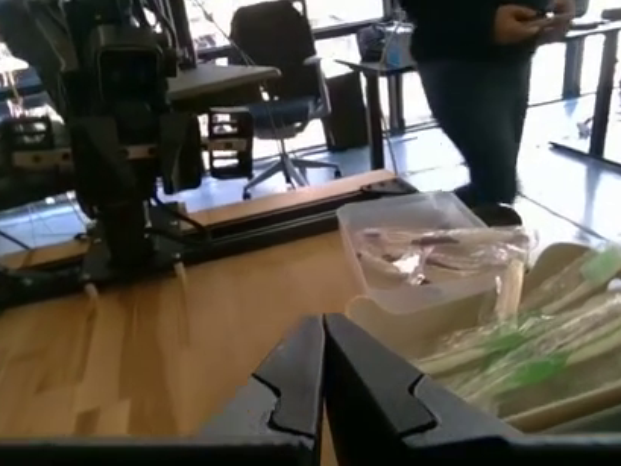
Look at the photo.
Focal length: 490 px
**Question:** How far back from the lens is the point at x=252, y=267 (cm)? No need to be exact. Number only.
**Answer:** 58

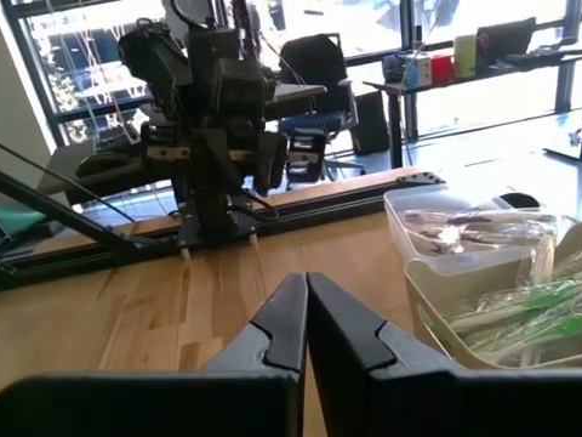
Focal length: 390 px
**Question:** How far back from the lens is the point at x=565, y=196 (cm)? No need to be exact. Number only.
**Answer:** 238

